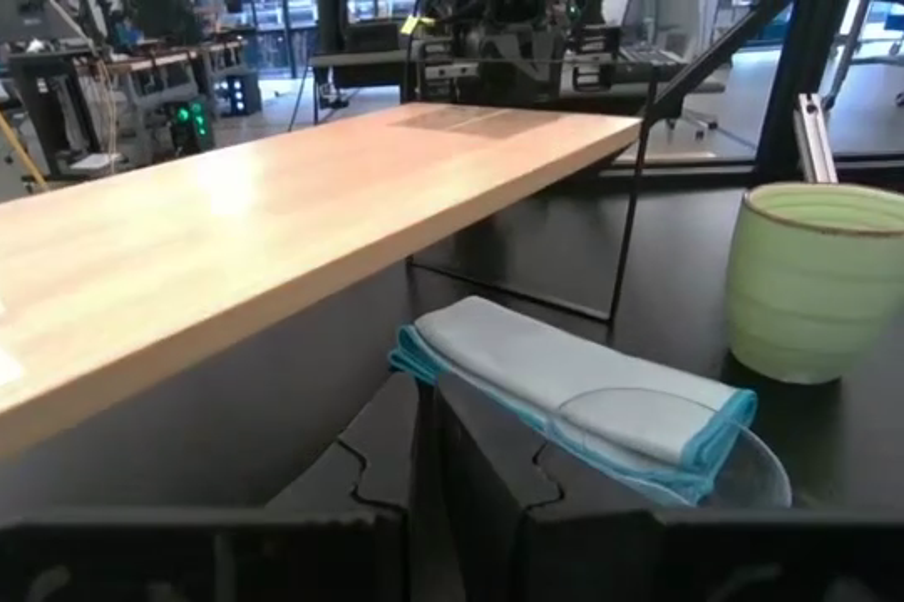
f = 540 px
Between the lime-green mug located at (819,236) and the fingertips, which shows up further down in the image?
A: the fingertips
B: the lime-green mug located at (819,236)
A
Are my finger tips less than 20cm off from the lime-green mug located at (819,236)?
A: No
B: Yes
A
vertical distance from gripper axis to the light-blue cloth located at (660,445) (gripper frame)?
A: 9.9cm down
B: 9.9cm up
A
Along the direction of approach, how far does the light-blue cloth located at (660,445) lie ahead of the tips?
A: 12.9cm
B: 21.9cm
A
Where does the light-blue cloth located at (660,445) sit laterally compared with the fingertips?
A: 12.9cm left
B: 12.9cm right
B
